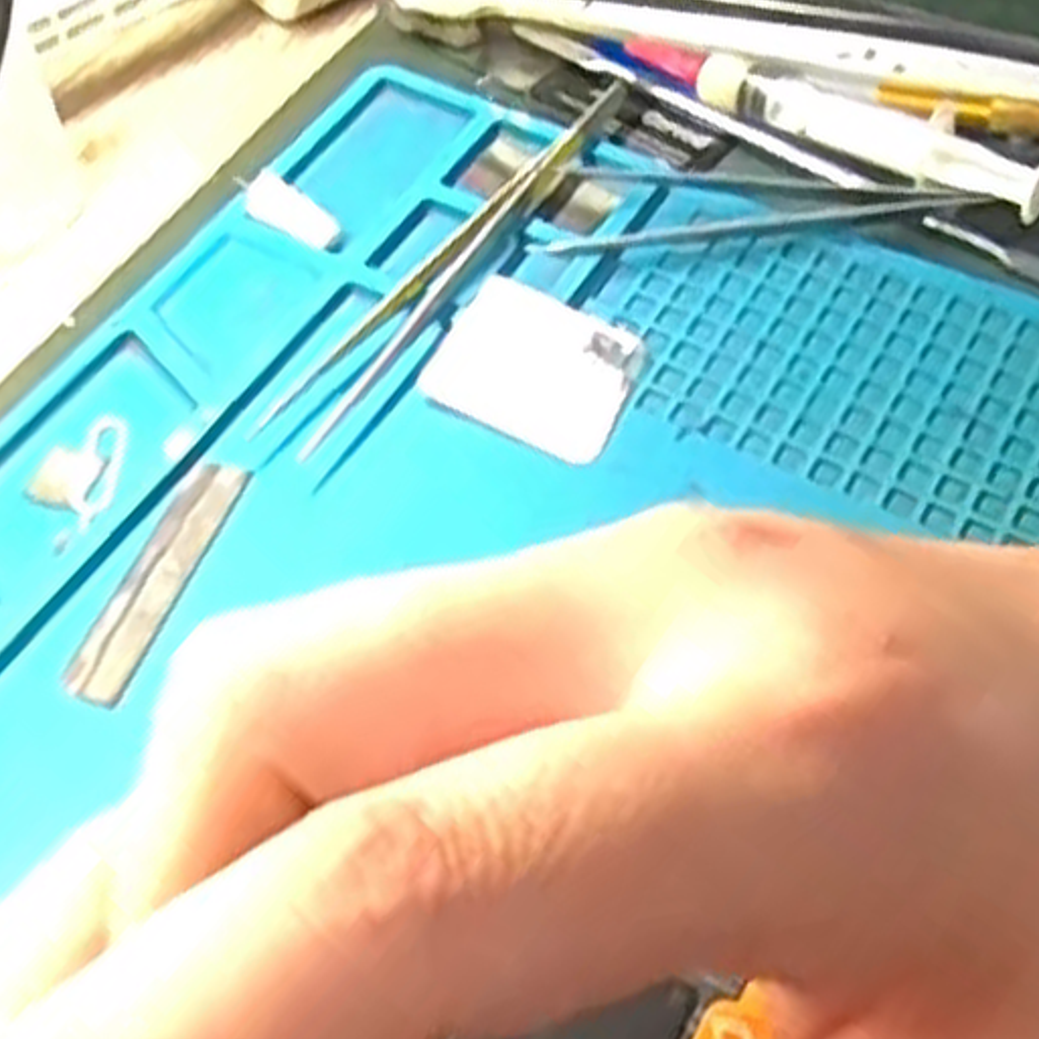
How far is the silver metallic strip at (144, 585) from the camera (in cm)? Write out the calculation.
Edge pixels: (224, 464), (83, 699)
Actual size ≈ 5.4 cm
Apparent size = √((224 − 83)² + (699 − 464)²) = 274 px
Focal length ≈ 1510 px
Distance = focal length × actual size / apparent size = 1510 × 5.4 / 274 = 29.8 cm
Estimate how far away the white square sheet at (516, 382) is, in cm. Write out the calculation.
Edge pixels: (448, 330), (623, 409)
Actual size ≈ 4.1 cm
Apparent size = √((623 − 448)² + (409 − 330)²) = 192 px
Distance = focal length × actual size / apparent size = 1510 × 4.1 / 192 = 32.2 cm
